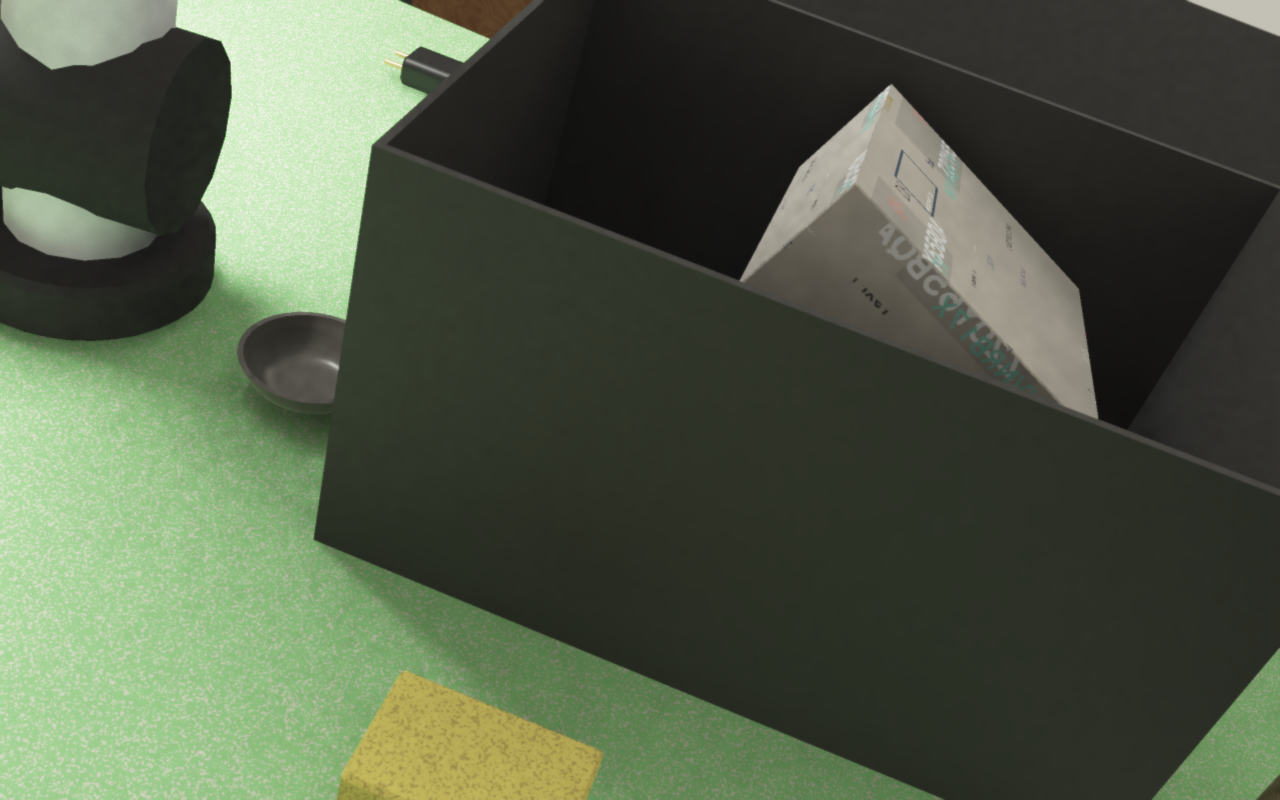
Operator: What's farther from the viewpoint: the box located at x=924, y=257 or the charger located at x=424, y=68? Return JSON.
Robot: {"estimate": "charger"}
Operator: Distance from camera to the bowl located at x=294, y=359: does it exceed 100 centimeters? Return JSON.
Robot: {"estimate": false}
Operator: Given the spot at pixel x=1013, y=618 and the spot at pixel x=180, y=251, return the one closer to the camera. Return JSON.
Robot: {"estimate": "spot at pixel x=1013, y=618"}
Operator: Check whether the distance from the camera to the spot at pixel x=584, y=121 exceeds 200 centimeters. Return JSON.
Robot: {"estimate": false}
